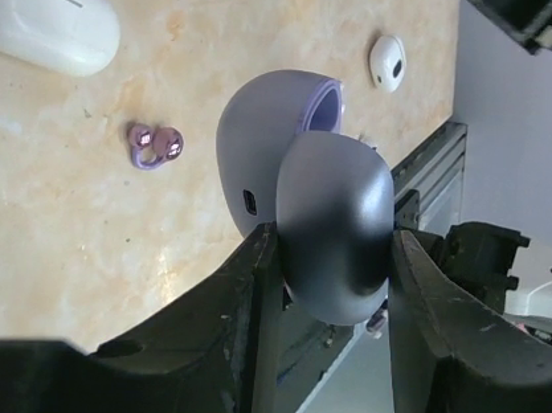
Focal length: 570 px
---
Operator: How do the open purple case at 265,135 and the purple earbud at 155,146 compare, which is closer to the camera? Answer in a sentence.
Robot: Between the open purple case at 265,135 and the purple earbud at 155,146, the one closer to the camera is the open purple case.
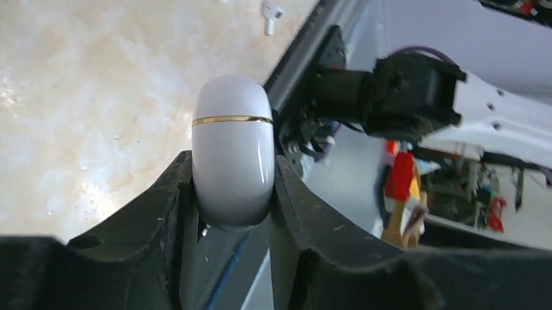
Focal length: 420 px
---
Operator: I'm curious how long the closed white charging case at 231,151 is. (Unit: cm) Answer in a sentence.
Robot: The estimated length of the closed white charging case at 231,151 is 4.1 cm.
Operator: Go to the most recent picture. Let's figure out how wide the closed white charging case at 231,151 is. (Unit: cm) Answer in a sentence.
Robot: For the closed white charging case at 231,151, the width is 2.2 cm.
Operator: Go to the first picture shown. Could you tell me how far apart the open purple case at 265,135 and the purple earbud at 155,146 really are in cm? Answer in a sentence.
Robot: A string stretched from the open purple case at 265,135 to the purple earbud at 155,146 would measure 19.3 cm.
